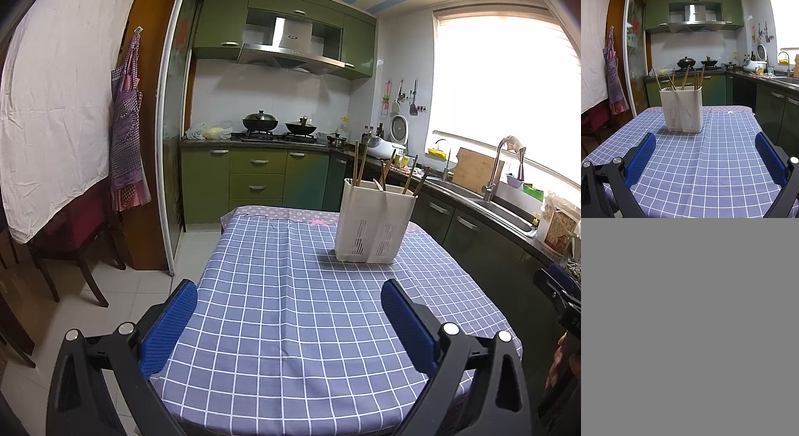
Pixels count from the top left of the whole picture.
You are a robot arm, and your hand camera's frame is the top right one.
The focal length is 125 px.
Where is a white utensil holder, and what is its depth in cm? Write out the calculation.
Location: (682, 108)
Edge pixels: (662, 111), (702, 109)
Apparent size = √((702 − 662)² + (111 − 109)²) = 40 px
Actual size ≈ 14.3 cm
Distance = focal length × actual size ÷ apparent size = 125 × 14.3 ÷ 40 = 44.7 cm
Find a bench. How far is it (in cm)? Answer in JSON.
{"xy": [705, 169], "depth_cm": 27.3}
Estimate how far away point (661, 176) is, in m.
0.24
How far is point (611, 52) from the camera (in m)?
1.05
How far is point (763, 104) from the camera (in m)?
1.02
